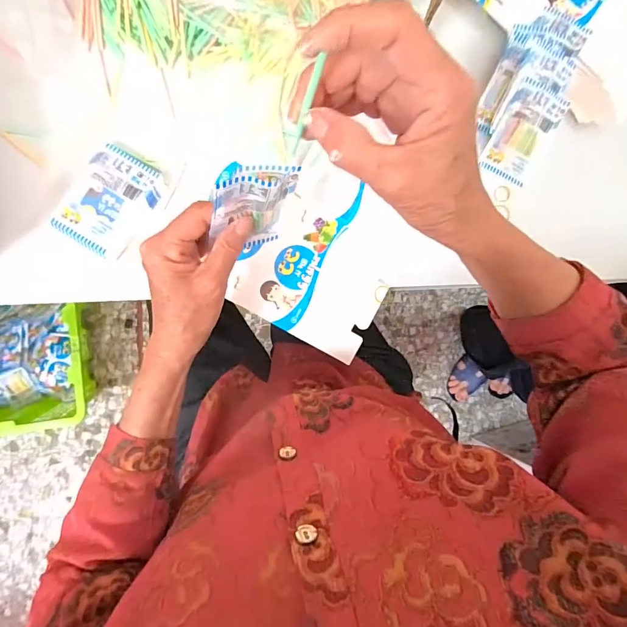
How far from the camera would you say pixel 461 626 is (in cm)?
18.8

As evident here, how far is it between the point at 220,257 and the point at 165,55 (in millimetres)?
299

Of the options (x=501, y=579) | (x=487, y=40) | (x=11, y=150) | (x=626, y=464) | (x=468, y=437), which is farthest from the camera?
(x=468, y=437)

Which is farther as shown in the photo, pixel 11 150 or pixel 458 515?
pixel 11 150

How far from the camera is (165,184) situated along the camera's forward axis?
424 millimetres

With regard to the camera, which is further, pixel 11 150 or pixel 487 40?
pixel 487 40

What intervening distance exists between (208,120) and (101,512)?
397mm

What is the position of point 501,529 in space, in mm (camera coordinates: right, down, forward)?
(108, 124, 225)

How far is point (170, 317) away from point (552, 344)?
28.5 centimetres

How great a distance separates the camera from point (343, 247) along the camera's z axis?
446 millimetres

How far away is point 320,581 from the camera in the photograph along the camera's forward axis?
22.5 centimetres

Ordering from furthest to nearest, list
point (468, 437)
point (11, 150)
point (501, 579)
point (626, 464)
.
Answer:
point (468, 437) > point (11, 150) > point (626, 464) > point (501, 579)

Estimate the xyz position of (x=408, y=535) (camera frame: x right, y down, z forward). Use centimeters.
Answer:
(5.8, 13.5, 23.7)

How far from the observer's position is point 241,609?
0.222 m

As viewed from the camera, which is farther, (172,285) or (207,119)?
(207,119)

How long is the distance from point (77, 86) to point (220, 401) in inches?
15.41

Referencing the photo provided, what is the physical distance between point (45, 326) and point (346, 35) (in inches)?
40.62

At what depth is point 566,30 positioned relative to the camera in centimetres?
45.5

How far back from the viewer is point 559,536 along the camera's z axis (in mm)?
206

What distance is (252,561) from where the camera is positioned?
0.248 meters

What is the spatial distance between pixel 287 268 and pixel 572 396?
11.37 inches

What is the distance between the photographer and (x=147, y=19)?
16.67 inches

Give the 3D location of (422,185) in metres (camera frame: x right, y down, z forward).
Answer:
(0.055, -0.064, 0.196)
